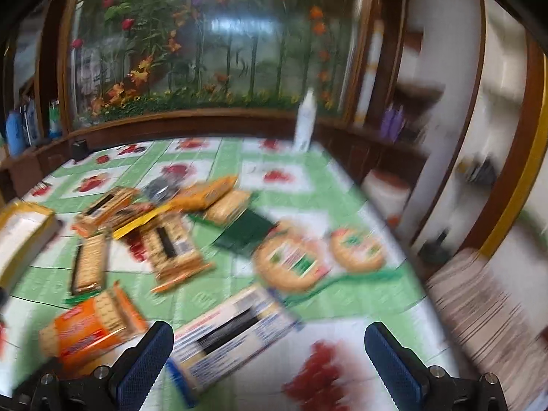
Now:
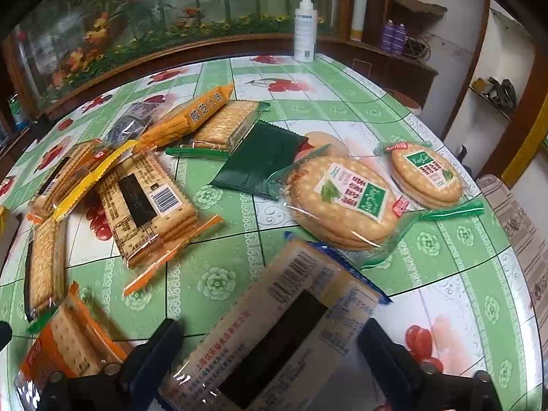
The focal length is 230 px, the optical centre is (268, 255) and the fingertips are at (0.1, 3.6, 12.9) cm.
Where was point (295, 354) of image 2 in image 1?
[237, 336]
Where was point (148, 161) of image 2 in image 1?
[176, 220]
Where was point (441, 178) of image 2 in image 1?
[364, 255]
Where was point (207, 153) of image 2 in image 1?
[213, 223]
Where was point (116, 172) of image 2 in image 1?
[153, 221]
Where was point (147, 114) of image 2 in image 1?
[176, 184]
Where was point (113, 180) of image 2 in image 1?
[151, 226]
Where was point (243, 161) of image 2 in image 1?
[233, 233]
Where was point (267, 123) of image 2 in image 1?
[254, 209]
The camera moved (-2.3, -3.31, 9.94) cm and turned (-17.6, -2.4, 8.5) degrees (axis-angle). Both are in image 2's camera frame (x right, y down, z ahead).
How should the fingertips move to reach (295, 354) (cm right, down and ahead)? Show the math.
Match in image 1: (237, 336)
Lens distortion: small
With the camera's turn undone = (237, 336) rotated by (17.6, 2.4, -8.5) degrees = (255, 265)
Parallax in y = 265 - 354 = -89 px
Pixels from centre = 265 - 255 = 10 px
Depth = (focal length * move down - pixels from centre * move ahead) / parallax = (230 * (-3.31) - 10 * 9.94) / (-89) = (-761.3 - 99.4) / (-89) = -860.7 / (-89) = 9.7 cm
Right of the camera ≈ 1.2 cm
Down from the camera ≈ 4.4 cm
From the fingertips = (right, down, depth) - fingertips = (1.2, 4.4, 9.7) - (0.1, 3.6, 12.9) = (1.1, 0.8, -3.2) cm
Would closing now pinch that exact spot? maybe
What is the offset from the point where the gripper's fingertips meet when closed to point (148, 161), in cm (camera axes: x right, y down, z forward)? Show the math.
Match in image 1: (176, 220)
Lens distortion: too large to triangulate
Depth by eye ≈ 14.9 cm
Right of the camera ≈ -9.2 cm
Down from the camera ≈ -7.3 cm
From the fingertips = (right, down, depth) - fingertips = (-9.2, -7.3, 14.9) - (0.1, 3.6, 12.9) = (-9.3, -10.9, 2.0) cm
Would closing now pinch that exact spot? no
